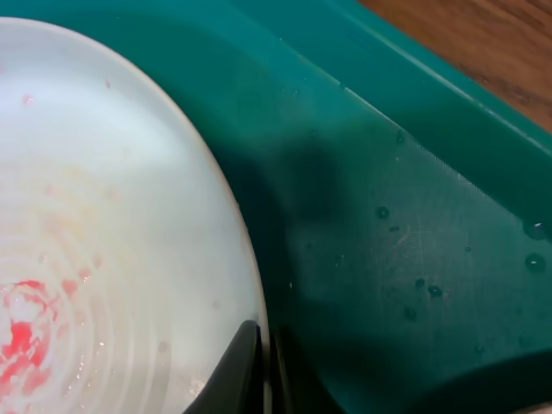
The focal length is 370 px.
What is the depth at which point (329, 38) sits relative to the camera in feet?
0.357

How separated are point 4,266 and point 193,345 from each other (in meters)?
0.070

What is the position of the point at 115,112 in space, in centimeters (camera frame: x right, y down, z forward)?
(-4.9, -2.9, 11.1)

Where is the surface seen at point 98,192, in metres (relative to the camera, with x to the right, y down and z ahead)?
(-0.055, -0.004, 0.114)

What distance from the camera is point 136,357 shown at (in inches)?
4.37

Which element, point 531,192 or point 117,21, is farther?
point 117,21

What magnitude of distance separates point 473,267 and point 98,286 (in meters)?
0.111

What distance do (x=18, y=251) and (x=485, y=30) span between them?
0.160m

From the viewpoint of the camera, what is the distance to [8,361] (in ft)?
0.394

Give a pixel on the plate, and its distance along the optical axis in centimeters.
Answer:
(51, 207), 11.7 centimeters

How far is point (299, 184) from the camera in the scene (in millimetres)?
114

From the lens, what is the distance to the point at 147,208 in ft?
0.365

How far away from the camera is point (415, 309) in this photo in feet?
0.353

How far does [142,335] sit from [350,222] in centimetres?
7.1

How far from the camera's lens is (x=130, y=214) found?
0.112 m

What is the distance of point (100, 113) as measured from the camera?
0.367 feet
